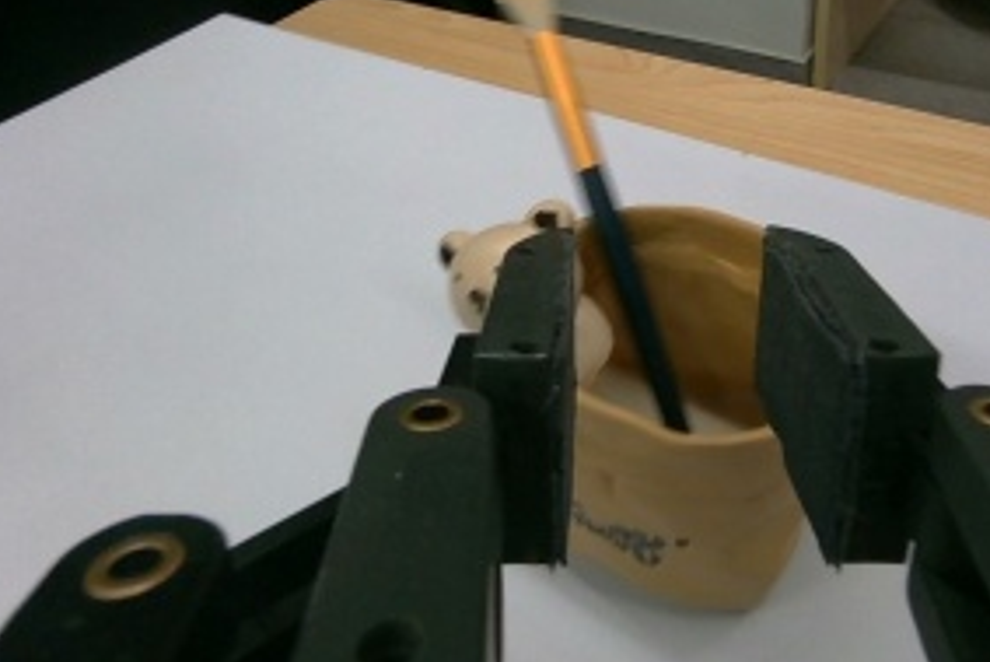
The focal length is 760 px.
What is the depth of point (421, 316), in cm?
28.2
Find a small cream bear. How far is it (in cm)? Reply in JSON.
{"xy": [474, 253], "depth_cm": 15.1}
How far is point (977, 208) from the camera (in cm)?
32.1
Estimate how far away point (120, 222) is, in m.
0.351
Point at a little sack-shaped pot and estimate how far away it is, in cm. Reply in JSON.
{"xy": [683, 499], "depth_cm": 15.3}
